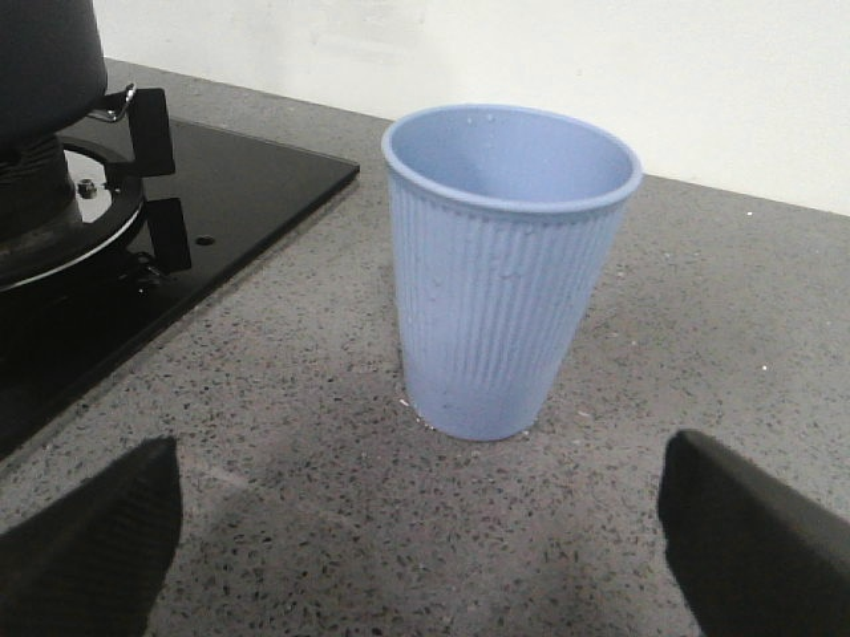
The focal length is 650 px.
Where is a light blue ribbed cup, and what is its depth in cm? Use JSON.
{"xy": [465, 232], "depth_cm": 17.8}
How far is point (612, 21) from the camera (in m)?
0.42
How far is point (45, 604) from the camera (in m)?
0.07
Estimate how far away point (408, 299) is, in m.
0.21
